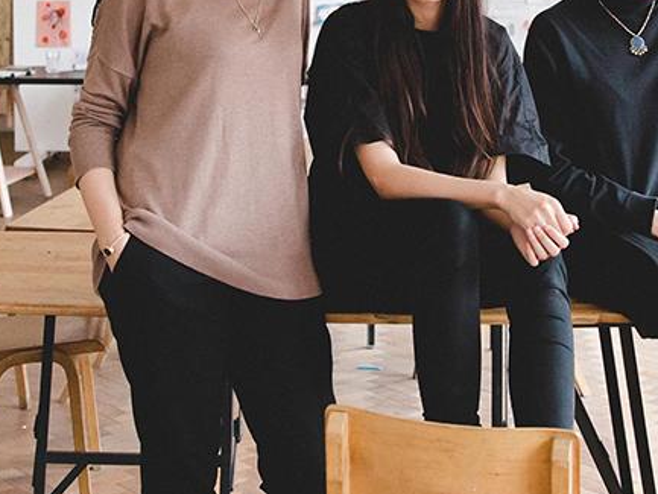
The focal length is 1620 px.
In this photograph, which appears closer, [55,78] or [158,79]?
[158,79]

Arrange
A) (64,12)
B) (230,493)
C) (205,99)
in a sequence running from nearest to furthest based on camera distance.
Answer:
(205,99), (230,493), (64,12)

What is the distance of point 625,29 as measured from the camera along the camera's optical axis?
3.33 metres

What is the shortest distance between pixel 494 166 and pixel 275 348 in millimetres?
580

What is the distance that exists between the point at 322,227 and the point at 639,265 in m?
0.62

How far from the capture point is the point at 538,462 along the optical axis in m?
2.19

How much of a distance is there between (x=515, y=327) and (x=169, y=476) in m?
0.69

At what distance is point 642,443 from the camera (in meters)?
3.47

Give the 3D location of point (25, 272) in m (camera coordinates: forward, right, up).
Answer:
(3.57, -0.66, -0.05)

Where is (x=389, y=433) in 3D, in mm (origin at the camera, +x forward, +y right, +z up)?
(2255, 85, -258)

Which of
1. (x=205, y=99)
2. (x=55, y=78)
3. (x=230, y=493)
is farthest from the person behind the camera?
(x=55, y=78)

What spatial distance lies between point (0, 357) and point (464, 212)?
1.59m

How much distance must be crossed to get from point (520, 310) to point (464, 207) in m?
0.22

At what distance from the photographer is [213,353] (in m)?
2.92

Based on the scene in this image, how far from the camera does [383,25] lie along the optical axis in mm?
3097

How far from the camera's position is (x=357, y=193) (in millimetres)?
3108

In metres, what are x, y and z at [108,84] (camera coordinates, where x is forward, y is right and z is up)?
(2.94, -0.40, 0.29)

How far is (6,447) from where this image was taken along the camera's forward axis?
4807 mm

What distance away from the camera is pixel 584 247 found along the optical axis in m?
3.20

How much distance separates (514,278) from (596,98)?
0.49m

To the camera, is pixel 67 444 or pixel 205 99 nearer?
pixel 205 99

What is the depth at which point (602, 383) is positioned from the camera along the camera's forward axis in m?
5.52

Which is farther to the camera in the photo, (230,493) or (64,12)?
(64,12)
